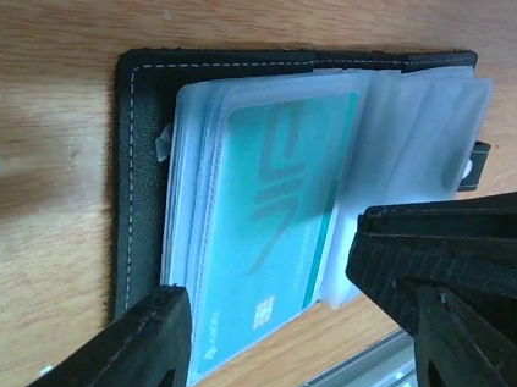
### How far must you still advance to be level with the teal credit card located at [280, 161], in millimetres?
47 mm

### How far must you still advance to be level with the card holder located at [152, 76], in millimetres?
31 mm

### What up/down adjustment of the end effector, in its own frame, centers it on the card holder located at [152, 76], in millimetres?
39 mm up

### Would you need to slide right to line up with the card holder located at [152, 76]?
no

